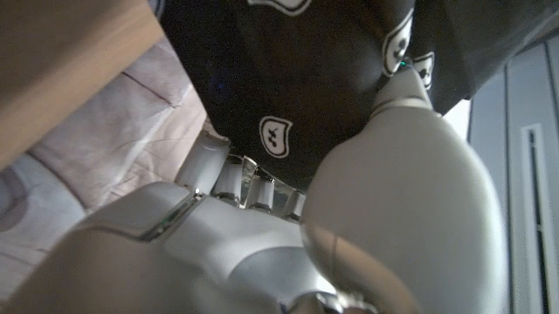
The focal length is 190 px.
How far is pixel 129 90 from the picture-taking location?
1.065 ft

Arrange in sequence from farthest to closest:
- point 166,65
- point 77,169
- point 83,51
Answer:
1. point 166,65
2. point 77,169
3. point 83,51

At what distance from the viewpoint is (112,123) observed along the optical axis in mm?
309

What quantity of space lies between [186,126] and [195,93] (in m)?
0.061

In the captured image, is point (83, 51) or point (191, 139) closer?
point (83, 51)

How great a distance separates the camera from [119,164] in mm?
303

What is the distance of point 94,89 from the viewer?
289 mm

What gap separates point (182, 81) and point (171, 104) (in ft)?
0.152

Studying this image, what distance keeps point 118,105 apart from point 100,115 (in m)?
0.028

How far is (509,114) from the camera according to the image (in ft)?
4.363

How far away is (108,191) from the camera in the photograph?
11.63 inches

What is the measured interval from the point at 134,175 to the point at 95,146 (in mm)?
67

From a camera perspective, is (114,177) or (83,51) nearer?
(83,51)

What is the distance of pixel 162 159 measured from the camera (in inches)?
12.70

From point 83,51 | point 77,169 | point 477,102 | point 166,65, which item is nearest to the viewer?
point 83,51

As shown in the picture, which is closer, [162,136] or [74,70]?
[74,70]

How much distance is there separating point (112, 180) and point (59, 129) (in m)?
0.094

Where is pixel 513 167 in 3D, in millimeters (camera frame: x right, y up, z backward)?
(1357, -18, -1146)

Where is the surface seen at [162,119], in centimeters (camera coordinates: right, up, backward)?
(-20.5, 6.9, -33.2)

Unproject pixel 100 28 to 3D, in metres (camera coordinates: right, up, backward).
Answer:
(-0.228, 0.157, -0.243)

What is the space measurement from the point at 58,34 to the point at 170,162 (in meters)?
0.180

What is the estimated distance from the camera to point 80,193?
28.2 centimetres

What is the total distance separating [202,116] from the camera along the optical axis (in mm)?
359
